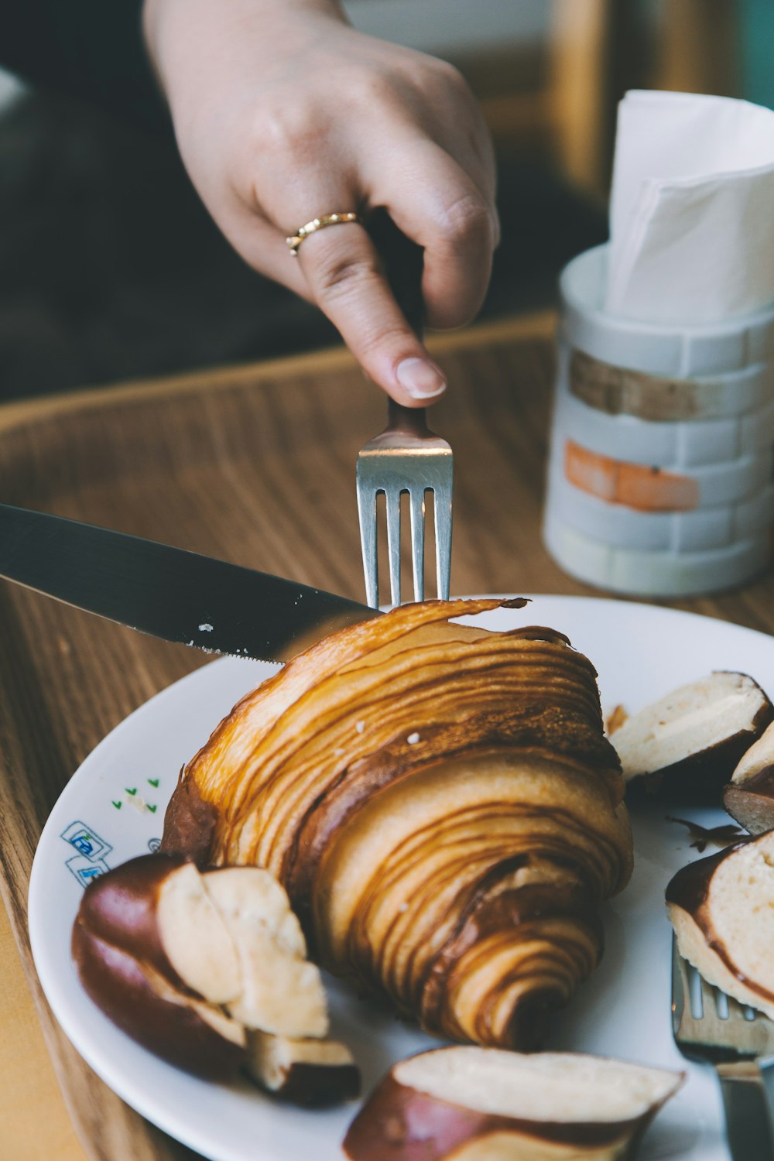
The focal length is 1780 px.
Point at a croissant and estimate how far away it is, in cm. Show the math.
Position in the image: (427, 812)
Endpoints: (260, 686), (601, 947)
Apparent size = √((601 - 260)² + (947 - 686)²) = 429 px
Actual size ≈ 9.1 cm
Depth = focal length × actual size / apparent size = 1780 × 9.1 / 429 = 37.8 cm
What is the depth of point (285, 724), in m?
0.38
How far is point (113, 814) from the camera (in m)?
0.43
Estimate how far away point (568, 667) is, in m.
0.40
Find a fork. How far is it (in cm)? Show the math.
Position in the image: (405, 450)
Endpoints: (381, 210), (398, 604)
Apparent size = √((398 - 381)² + (604 - 210)²) = 394 px
Actual size ≈ 10.4 cm
Depth = focal length × actual size / apparent size = 1780 × 10.4 / 394 = 47.0 cm
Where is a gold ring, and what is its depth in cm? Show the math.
Position in the image: (318, 225)
Endpoints: (287, 243), (357, 214)
Apparent size = √((357 - 287)² + (243 - 214)²) = 76 px
Actual size ≈ 2.1 cm
Depth = focal length × actual size / apparent size = 1780 × 2.1 / 76 = 49.2 cm
